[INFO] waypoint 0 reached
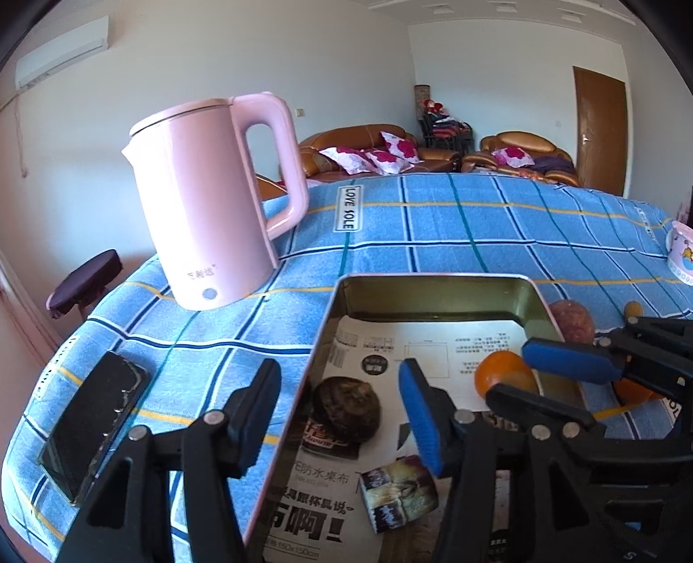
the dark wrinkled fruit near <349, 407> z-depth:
13.7 cm
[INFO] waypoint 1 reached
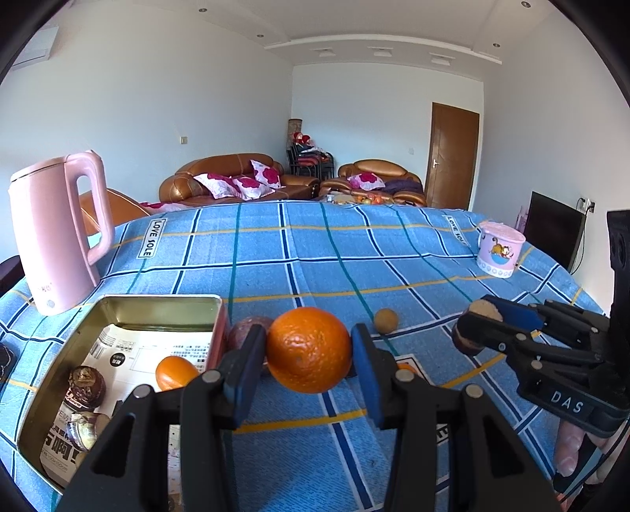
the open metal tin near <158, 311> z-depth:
20.4 cm
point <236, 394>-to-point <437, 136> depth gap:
317.0 cm
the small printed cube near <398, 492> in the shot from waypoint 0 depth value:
8.5 cm
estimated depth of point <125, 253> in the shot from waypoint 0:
152.8 cm
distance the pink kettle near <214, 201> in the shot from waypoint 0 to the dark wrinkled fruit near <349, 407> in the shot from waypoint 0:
21.8 cm
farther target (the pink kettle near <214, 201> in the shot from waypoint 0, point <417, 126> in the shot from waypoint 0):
point <417, 126> in the shot from waypoint 0
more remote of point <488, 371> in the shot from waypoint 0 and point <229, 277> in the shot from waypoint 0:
point <229, 277> in the shot from waypoint 0
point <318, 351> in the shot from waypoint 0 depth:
14.9 cm
